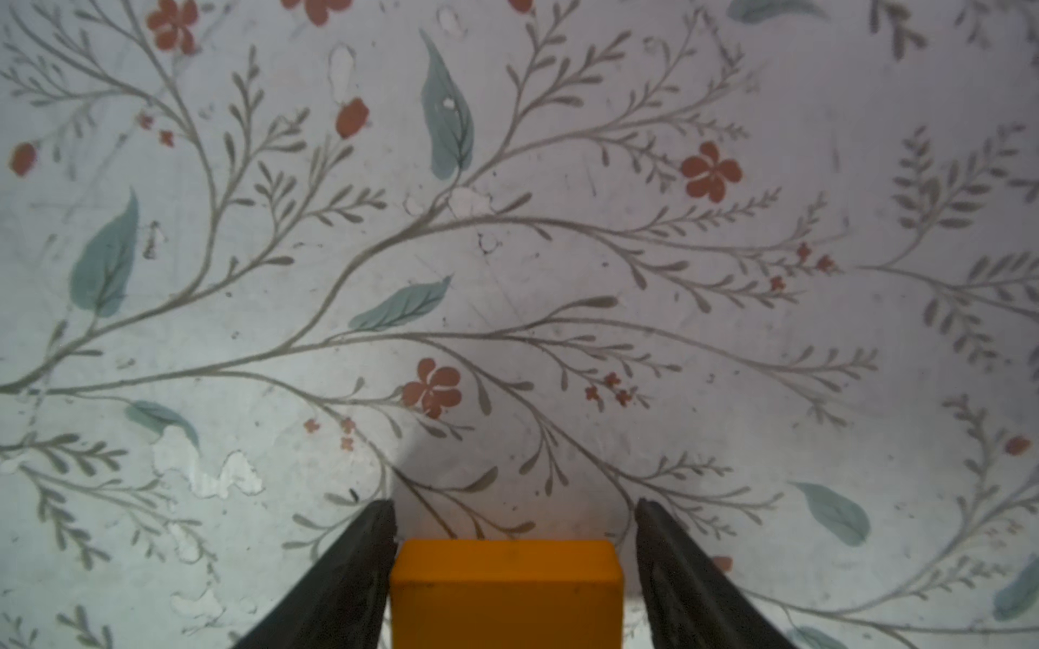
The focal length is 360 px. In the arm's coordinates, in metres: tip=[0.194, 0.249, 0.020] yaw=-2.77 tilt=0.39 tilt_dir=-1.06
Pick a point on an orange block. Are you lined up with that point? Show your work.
Orange block: pixel (525, 593)
Going straight down, the gripper lands at: (513, 509)
Error right in the picture ~ 0.004 m
Error up in the picture ~ -0.010 m
Picture right, in the arm's axes = (cos(yaw), sin(yaw)) = (cos(-2.77), sin(-2.77)) = (-0.932, -0.363)
Picture up, in the arm's axes = (-sin(yaw), cos(yaw)) = (0.363, -0.932)
Move = error right * picture right + error up * picture up = 0.004 * (-0.932, -0.363) + (-0.010) * (0.363, -0.932) = (-0.007, 0.008) m
Goal = tip + move = (0.194, 0.249) + (-0.007, 0.008) = (0.187, 0.257) m
Length of the move = sqrt((-0.007)**2 + 0.008**2) = 0.011 m
Lined up (within 0.02 m)? 0.011 < 0.02, so yes
